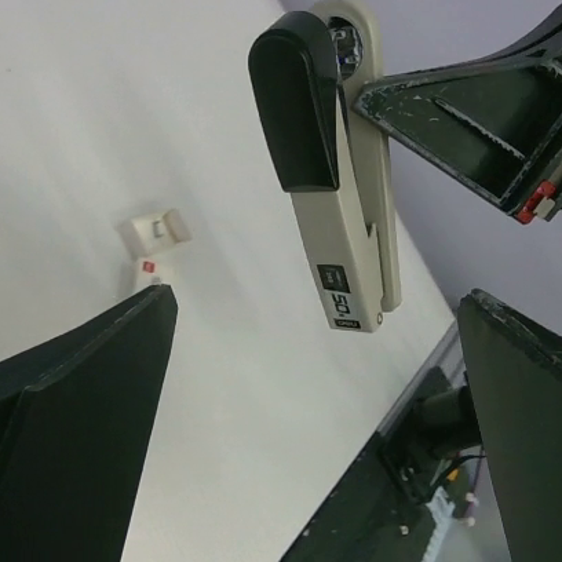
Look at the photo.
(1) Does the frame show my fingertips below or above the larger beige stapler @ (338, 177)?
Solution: The fingertips appear below the larger beige stapler @ (338, 177) in the frame.
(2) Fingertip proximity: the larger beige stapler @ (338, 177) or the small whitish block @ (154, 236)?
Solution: I'd say the larger beige stapler.
